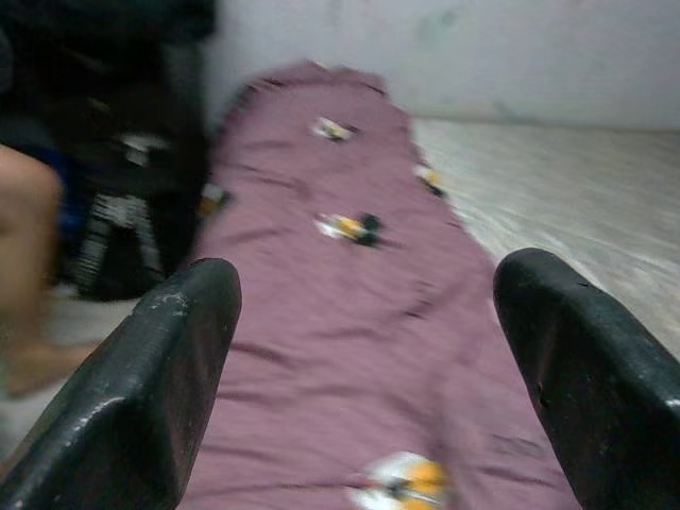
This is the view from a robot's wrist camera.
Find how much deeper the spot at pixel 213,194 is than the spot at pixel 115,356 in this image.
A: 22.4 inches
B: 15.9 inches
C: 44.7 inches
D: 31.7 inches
D
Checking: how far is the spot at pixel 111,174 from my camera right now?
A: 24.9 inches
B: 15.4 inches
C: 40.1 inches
C
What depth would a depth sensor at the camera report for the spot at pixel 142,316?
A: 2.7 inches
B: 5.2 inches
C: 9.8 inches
A
